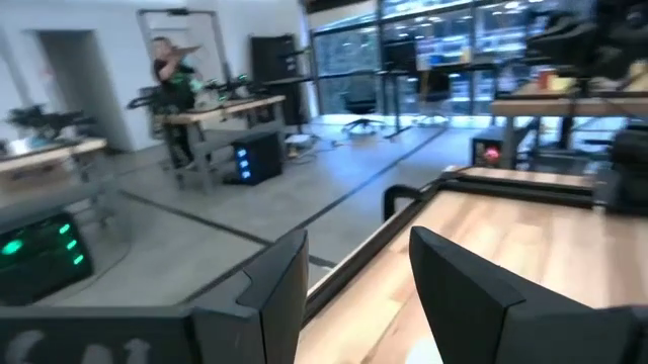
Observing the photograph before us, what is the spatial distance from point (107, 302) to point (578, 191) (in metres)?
2.334

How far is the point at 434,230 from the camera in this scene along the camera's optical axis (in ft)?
2.112

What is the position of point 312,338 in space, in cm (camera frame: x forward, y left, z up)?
(42.7, 2.0, -20.0)

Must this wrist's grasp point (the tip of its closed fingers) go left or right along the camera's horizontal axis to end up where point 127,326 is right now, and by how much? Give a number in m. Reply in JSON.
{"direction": "left", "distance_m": 0.032}

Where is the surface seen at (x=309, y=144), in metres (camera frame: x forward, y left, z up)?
(4.547, 0.250, 0.571)

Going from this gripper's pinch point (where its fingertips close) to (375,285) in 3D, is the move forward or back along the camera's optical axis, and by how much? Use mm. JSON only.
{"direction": "forward", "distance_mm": 402}

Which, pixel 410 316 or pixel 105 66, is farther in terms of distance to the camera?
pixel 105 66

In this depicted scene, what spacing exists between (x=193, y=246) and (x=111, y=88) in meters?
3.939

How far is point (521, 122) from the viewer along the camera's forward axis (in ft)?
7.203

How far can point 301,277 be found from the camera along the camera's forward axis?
88mm

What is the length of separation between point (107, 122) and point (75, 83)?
749 mm

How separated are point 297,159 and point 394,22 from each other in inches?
100.16

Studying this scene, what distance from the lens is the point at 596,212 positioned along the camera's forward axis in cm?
62.9

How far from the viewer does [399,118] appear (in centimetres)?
534.3

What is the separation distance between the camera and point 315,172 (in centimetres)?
368.9

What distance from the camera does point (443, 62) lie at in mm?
4152

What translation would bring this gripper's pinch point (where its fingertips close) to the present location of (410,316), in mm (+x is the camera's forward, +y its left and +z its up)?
(332, -102, -159)

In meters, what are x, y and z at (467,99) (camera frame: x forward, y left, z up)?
(4.727, -2.025, 1.243)

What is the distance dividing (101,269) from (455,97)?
4.675m

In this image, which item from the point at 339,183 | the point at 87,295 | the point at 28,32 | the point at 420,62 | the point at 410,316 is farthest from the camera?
the point at 28,32

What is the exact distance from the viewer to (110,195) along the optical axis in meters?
2.630

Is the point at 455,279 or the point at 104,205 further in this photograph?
the point at 104,205

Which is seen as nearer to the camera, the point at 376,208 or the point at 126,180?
the point at 376,208

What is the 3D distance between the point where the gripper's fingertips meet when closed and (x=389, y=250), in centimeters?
50.9

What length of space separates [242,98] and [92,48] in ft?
10.126

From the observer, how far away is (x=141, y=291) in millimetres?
2003

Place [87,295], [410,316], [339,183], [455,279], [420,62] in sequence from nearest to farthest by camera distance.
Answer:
[455,279]
[410,316]
[87,295]
[339,183]
[420,62]
